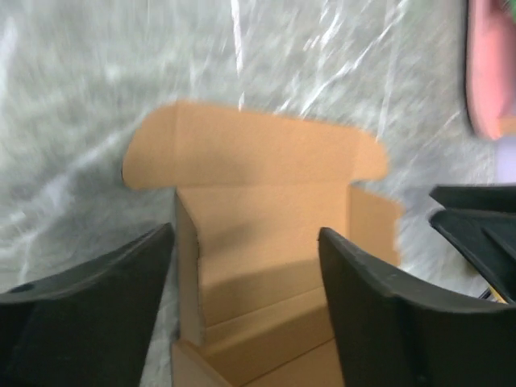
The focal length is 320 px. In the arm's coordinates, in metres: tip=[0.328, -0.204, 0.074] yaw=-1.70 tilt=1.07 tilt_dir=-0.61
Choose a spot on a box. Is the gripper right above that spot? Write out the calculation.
Box: at (260, 181)
Spot straight below the gripper: (195, 225)
Error right in the image ≈ 0.056 m
Error up in the image ≈ 0.029 m
Image right, in the arm's axes = (cos(yaw), sin(yaw)) = (cos(-1.70), sin(-1.70)) = (-0.129, -0.992)
Image up, in the arm's axes = (-sin(yaw), cos(yaw)) = (0.992, -0.129)
Move = error right · image right + error up · image up = 0.056 · (-0.129, -0.992) + 0.029 · (0.992, -0.129) = (0.022, -0.059) m
Goal = tip + move = (0.328, -0.204) + (0.022, -0.059) = (0.350, -0.263) m
Distance to move = √(0.022² + (-0.059)²) = 0.063 m
Lined up (within 0.02 m)? 0.063 ≥ 0.02, so no
